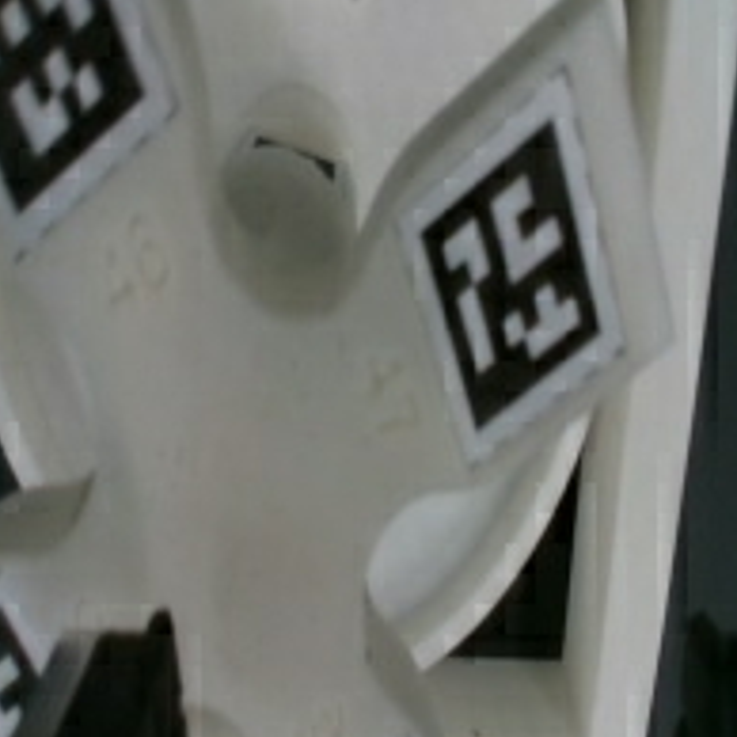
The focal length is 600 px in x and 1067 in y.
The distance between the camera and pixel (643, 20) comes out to 6.6 inches.
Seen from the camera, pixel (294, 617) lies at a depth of 3.6 inches.
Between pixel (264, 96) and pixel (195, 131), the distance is 4.3 inches.
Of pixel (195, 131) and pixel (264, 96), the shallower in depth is pixel (195, 131).
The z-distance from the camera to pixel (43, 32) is 2.9 inches.
